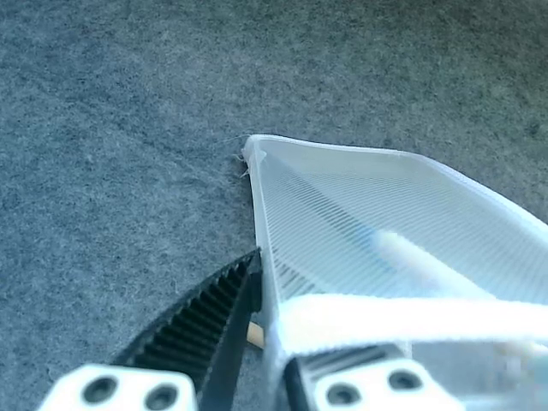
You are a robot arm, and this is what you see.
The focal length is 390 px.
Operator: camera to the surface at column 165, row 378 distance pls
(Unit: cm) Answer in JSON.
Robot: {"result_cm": 7.6}
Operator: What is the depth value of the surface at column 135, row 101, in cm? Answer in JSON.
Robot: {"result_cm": 27.8}
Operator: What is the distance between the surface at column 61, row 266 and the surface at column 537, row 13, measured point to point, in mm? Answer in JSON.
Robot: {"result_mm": 447}
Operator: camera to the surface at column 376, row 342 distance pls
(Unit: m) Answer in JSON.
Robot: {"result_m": 0.090}
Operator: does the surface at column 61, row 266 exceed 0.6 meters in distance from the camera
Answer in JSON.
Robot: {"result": false}
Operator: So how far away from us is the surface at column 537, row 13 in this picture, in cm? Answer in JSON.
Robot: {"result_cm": 35.3}
